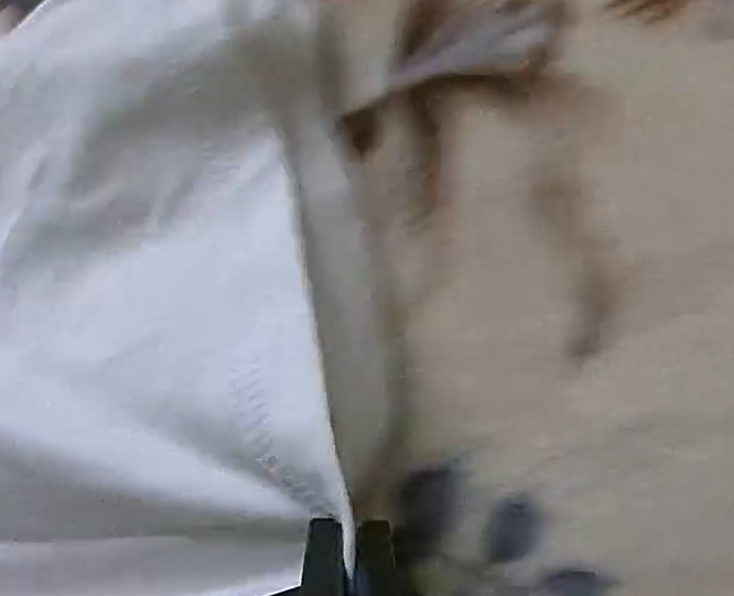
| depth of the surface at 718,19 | 14.2 cm |
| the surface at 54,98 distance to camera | 17.4 cm |
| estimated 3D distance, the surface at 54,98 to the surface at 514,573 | 18.0 cm |
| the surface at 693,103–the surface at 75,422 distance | 17.1 cm |
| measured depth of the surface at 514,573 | 15.8 cm |
